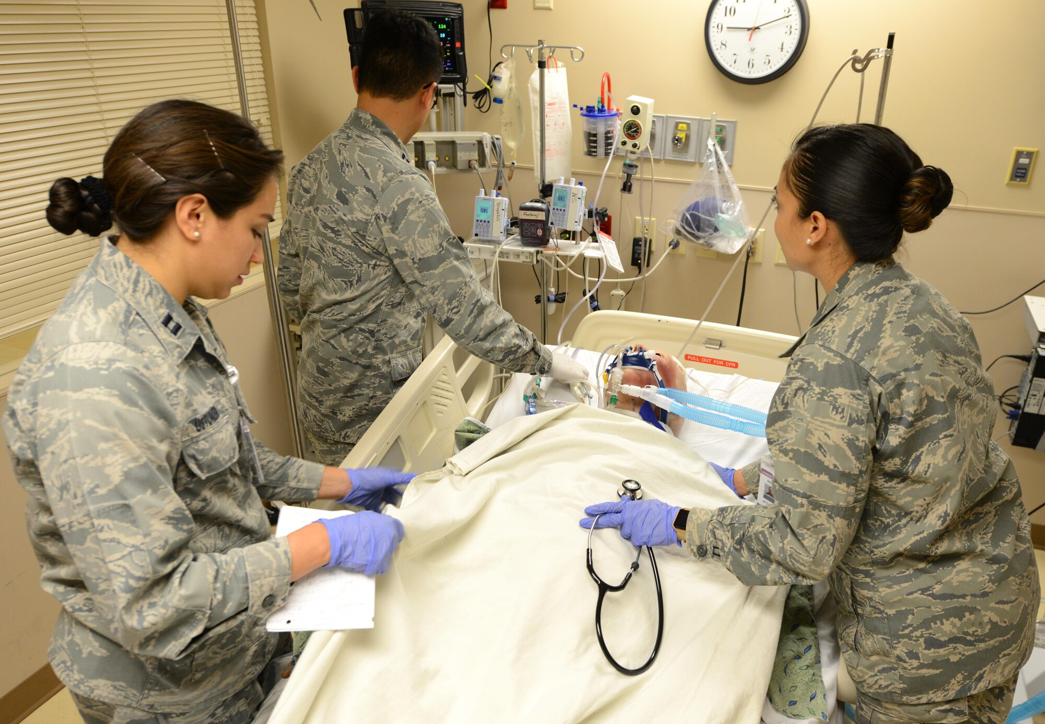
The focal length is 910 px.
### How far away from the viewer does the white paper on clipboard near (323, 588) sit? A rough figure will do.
roughly 1.39 m

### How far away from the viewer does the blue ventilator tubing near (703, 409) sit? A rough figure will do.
roughly 2.17 m

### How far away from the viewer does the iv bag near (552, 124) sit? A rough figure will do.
roughly 2.85 m

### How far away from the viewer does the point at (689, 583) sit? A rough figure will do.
roughly 1.62 m

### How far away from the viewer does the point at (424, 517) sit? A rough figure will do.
roughly 1.59 m

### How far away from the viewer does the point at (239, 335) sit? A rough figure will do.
roughly 2.81 m

